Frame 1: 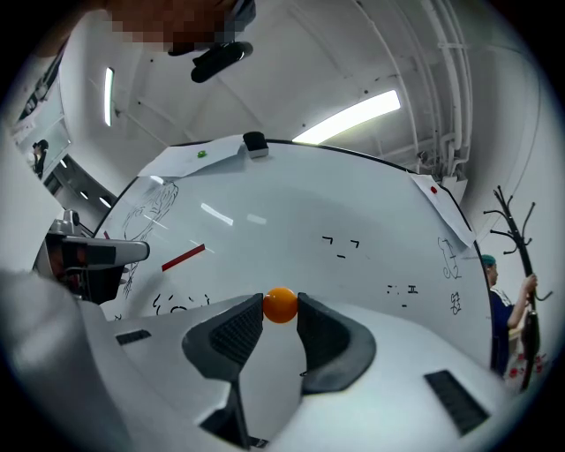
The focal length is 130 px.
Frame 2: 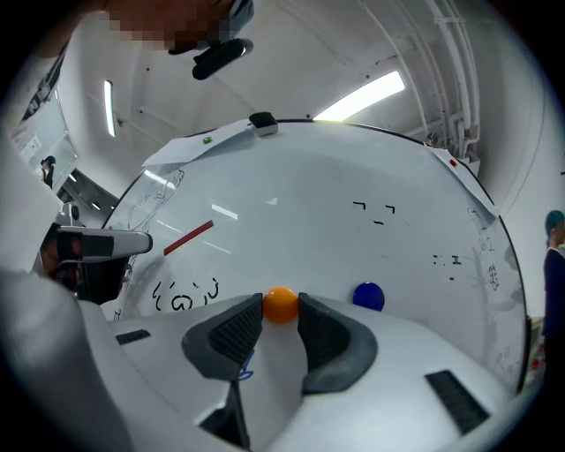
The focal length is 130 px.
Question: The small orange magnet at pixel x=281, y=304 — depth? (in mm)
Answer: Roughly 102 mm from the viewpoint.

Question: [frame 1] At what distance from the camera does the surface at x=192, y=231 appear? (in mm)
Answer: The surface at x=192, y=231 sits about 200 mm away.

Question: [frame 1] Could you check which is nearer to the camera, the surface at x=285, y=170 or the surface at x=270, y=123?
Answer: Pretty sure it's the surface at x=285, y=170.

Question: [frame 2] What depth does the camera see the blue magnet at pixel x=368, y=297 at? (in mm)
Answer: 96 mm, roughly.

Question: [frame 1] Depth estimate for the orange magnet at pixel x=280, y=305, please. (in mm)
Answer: Roughly 101 mm from the viewpoint.

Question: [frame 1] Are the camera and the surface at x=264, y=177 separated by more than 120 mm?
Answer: yes

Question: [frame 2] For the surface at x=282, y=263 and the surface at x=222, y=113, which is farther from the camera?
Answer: Farther: the surface at x=222, y=113

